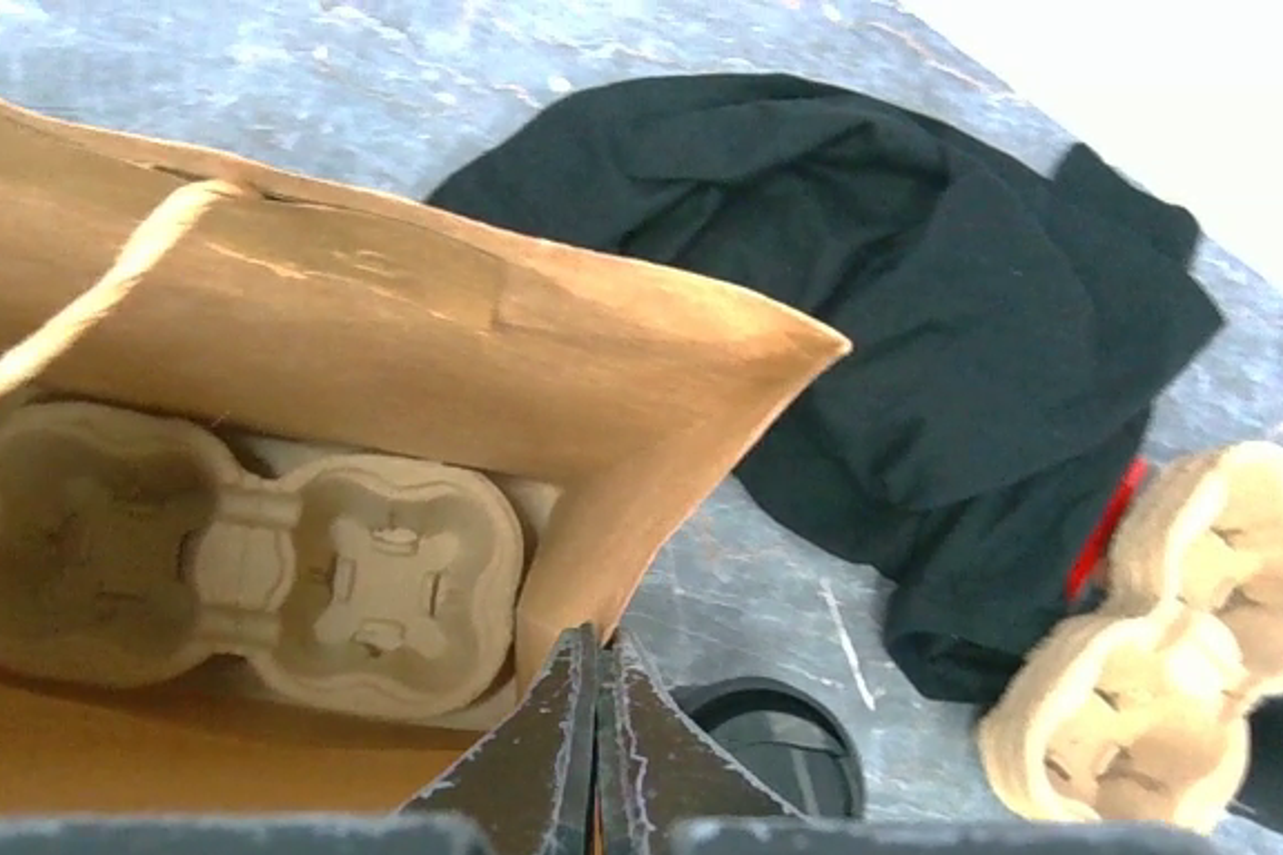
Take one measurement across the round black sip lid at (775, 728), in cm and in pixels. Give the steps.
Physical size ≈ 6.8 cm
Opposite edges: (716, 681), (863, 800)
Size in the image = √((863 - 716)² + (800 - 681)²) = 189 px
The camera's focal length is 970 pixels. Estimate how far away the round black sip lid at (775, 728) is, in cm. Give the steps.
Depth = focal length · physical size / size in the image = 970 · 6.8 / 189 = 34.9 cm
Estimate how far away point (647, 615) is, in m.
0.463
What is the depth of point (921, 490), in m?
0.420
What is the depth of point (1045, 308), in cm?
43.0
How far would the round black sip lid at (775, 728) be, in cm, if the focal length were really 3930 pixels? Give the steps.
Depth = focal length · physical size / size in the image = 3930 · 6.8 / 189 = 141.4 cm
